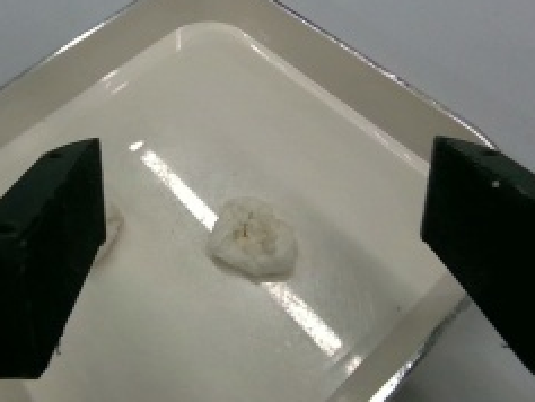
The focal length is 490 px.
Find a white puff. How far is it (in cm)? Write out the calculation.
Pixel: (251, 242)
Edge pixels: (219, 219), (294, 257)
Size in the image = sqrt((294 - 219)^2 + (257 - 219)^2) = 84 px
Actual size ≈ 2.4 cm
Distance = focal length * actual size / size in the image = 490 * 2.4 / 84 = 14.0 cm
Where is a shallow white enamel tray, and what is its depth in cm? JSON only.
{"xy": [233, 107], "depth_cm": 17.6}
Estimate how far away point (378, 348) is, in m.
0.122
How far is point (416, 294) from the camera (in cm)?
13.0
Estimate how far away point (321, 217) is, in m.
0.147
